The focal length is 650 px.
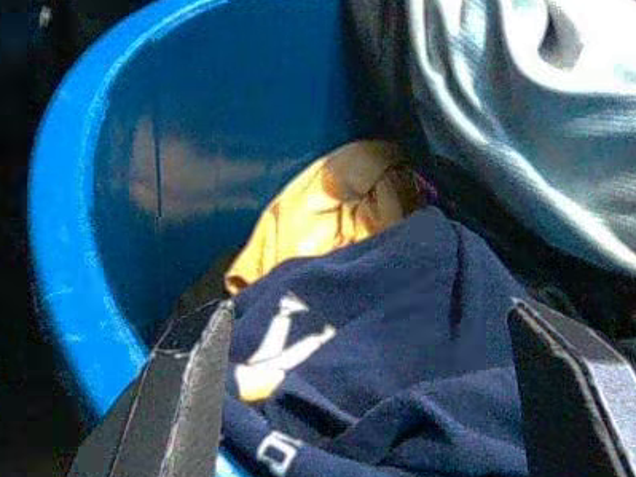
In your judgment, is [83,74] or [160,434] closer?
[160,434]

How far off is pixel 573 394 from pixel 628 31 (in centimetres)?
21.4

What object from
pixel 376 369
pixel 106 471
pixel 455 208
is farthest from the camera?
pixel 455 208

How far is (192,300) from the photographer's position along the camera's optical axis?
321 mm

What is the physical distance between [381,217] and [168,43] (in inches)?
5.91

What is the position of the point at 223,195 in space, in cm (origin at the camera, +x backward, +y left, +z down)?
(-32.1, 4.6, -2.1)

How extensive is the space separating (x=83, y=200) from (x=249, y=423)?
0.315 ft

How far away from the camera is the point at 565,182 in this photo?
0.858 feet

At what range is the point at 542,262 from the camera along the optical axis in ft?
0.932

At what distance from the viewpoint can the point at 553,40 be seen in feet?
0.855

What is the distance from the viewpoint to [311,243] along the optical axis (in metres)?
0.338

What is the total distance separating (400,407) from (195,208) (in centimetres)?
14.7

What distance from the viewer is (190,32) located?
9.61 inches

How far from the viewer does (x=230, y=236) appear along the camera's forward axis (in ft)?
1.126

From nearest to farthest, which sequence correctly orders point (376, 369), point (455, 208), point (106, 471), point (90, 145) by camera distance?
point (106, 471)
point (90, 145)
point (376, 369)
point (455, 208)

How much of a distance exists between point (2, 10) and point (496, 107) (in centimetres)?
17.9

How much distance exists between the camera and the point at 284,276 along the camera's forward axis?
0.891ft

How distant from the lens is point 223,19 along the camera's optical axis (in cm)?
26.2

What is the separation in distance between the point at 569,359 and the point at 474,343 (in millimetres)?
163

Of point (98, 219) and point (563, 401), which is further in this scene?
point (98, 219)

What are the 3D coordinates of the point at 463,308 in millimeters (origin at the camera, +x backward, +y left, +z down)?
(-254, -56, 27)

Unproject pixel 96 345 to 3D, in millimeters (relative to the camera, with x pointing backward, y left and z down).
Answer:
(-127, 44, 21)

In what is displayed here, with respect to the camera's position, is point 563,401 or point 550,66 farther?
point 550,66
